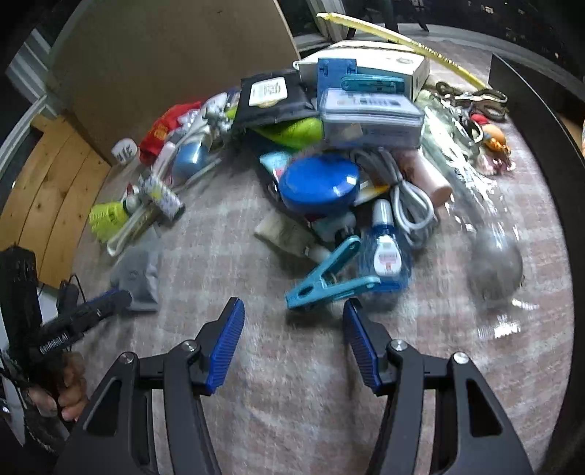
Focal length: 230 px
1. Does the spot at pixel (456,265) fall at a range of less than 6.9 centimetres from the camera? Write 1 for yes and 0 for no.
0
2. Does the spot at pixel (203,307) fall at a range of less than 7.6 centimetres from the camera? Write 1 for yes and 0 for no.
0
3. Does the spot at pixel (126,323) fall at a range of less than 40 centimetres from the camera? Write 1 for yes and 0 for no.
1
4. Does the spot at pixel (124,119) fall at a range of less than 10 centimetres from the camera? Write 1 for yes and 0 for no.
0
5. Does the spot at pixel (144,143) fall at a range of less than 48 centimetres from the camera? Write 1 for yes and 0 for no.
1
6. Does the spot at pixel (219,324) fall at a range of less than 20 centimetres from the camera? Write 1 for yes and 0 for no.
1
